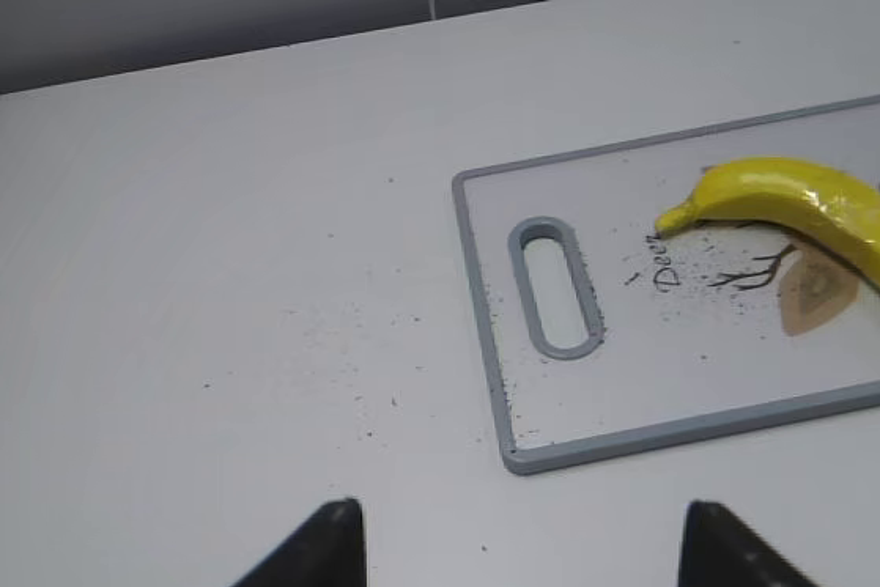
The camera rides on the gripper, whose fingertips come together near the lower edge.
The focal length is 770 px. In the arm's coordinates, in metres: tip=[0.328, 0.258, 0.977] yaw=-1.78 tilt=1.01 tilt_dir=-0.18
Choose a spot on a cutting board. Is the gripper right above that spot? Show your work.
Cutting board: pixel (520, 427)
Going straight down, the gripper lands: below the picture
Gap right in the picture ≈ -0.007 m
Gap up in the picture ≈ 0.157 m
Picture right, in the arm's axes = (cos(yaw), sin(yaw)) = (cos(-1.78), sin(-1.78)) = (-0.208, -0.978)
Picture up, in the arm's axes = (-sin(yaw), cos(yaw)) = (0.978, -0.208)
Move = gap right × picture right + gap up × picture up = -0.007 × (-0.208, -0.978) + 0.157 × (0.978, -0.208) = (0.155, -0.026) m
Target = tip + move = (0.328, 0.258) + (0.155, -0.026) = (0.483, 0.232) m
Length of the move = √(0.155² + (-0.026)²) = 0.157 m
Lined up (within 0.02 m)? 0.157 ≥ 0.02, so no
